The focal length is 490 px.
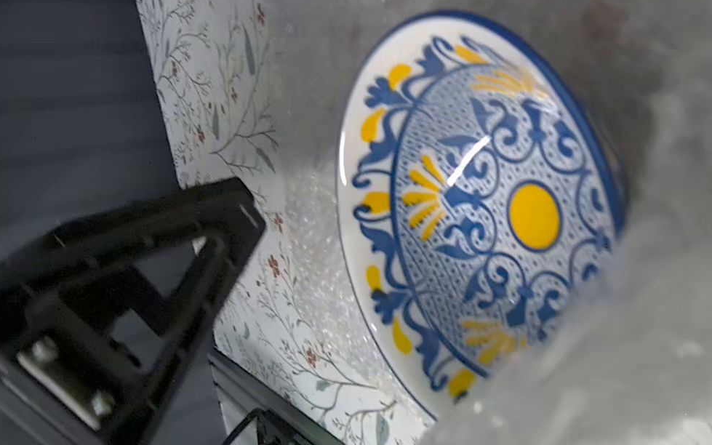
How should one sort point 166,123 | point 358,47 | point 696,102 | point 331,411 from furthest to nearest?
point 166,123, point 331,411, point 358,47, point 696,102

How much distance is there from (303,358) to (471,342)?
25.5 centimetres

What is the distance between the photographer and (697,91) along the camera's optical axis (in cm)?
12.2

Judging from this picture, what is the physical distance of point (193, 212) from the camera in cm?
16.9

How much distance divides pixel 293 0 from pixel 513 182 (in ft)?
0.644

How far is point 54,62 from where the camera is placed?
630 millimetres

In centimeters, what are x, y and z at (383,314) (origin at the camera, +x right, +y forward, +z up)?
(1.2, 18.9, -3.3)

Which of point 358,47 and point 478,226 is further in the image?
point 358,47

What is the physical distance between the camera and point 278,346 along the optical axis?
45.7 centimetres

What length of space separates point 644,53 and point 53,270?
0.177 metres

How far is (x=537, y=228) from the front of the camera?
0.163m

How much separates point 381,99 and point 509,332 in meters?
0.090

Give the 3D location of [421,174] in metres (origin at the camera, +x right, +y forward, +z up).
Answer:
(0.025, 0.181, 0.017)

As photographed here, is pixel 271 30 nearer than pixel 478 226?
No

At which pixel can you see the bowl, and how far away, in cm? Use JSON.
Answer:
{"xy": [492, 216], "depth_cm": 17.5}

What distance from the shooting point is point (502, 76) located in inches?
5.80

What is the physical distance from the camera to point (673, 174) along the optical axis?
13.2 cm

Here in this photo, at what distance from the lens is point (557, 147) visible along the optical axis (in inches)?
5.89
